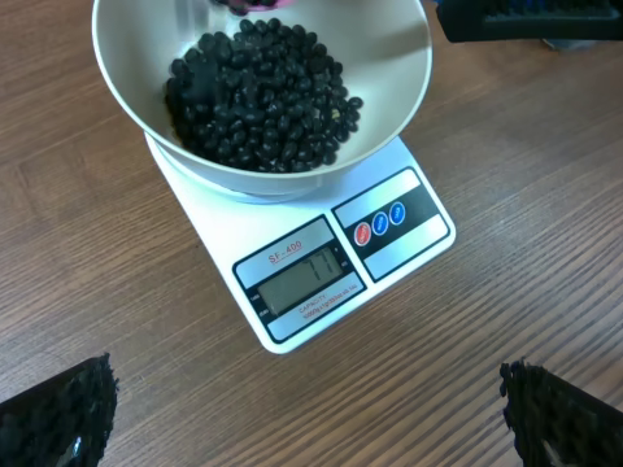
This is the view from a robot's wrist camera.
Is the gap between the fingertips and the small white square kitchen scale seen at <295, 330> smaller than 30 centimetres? Yep.
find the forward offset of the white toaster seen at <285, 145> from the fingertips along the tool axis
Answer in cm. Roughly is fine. No white toaster in view.
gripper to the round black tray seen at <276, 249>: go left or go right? Not in this picture.
